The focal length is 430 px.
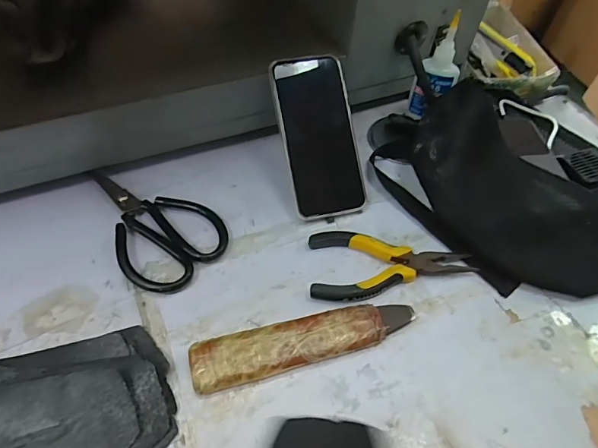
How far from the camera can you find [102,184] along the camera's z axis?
1.457ft

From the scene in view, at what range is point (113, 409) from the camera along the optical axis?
307 millimetres

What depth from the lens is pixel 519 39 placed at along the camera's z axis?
1.999 feet

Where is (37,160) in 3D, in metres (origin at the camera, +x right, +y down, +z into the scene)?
(-0.247, -0.060, 0.404)

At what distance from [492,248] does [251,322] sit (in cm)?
23.7

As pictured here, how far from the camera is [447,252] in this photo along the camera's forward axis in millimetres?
419

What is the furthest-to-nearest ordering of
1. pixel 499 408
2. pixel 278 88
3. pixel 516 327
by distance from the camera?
pixel 278 88 → pixel 516 327 → pixel 499 408

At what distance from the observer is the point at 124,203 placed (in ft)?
1.40

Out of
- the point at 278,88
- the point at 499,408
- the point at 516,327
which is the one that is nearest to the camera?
the point at 499,408

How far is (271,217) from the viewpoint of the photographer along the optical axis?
440 millimetres

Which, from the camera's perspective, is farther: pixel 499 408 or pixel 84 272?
pixel 84 272

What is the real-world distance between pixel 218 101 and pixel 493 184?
0.28 m

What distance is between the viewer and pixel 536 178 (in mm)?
406

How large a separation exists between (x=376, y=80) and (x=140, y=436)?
0.43 m

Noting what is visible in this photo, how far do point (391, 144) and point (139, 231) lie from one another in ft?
0.96

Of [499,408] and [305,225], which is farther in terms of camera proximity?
[305,225]

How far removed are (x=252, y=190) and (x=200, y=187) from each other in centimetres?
5.5

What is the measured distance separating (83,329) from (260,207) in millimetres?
196

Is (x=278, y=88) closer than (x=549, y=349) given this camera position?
No

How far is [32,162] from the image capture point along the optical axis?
40.4 centimetres

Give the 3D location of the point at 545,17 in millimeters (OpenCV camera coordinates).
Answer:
(1161, -977, 2006)

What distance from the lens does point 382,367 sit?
1.163 ft

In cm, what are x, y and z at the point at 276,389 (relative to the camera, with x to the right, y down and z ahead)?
(-1.8, 13.1, 33.8)
